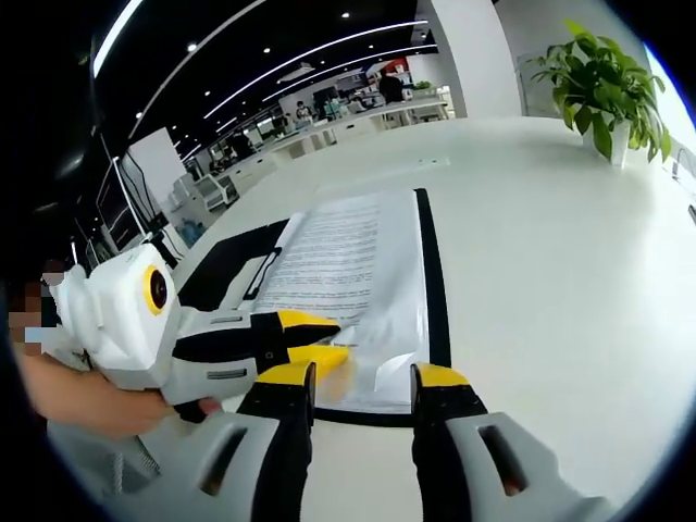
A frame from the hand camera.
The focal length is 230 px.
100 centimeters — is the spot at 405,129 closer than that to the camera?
yes

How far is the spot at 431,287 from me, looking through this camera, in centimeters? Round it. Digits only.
19

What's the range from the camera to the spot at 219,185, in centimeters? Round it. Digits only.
257

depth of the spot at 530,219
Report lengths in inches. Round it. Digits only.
8

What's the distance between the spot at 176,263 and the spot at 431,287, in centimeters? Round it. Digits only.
80

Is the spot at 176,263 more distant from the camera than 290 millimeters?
yes

